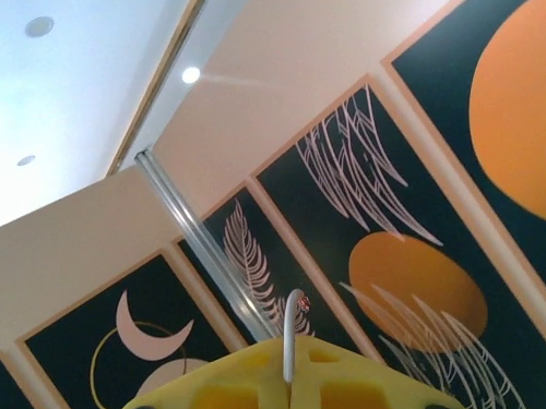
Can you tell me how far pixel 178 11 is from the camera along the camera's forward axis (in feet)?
8.669

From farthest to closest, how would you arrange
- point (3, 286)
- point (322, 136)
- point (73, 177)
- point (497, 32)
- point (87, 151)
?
point (73, 177)
point (87, 151)
point (3, 286)
point (322, 136)
point (497, 32)

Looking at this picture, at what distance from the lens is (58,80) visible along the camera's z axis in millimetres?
2533

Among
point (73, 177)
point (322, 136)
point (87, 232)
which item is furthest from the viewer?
point (73, 177)

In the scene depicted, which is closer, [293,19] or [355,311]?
[293,19]

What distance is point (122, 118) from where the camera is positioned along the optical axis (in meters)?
3.468

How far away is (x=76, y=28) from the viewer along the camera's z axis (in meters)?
2.245

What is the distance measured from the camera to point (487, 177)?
1.678 feet

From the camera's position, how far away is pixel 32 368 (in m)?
0.770

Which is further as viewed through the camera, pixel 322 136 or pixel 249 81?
pixel 249 81

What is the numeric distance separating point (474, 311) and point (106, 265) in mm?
695

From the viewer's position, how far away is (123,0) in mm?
2260

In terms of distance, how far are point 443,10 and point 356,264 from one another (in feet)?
1.364

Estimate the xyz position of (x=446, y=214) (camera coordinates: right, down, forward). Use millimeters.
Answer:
(231, 13, 572)

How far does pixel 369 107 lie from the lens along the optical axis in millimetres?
574

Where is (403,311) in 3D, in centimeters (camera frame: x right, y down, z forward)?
(21.5, 17.6, 70.8)

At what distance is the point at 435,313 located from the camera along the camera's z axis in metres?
0.664

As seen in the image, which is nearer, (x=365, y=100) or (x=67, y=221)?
(x=365, y=100)

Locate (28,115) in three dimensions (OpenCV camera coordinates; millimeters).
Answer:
(-1510, -554, 2663)

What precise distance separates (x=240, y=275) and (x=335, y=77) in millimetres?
556

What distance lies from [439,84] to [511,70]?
0.257 feet

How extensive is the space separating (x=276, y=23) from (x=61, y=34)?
6.658ft

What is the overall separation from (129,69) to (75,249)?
7.635 ft
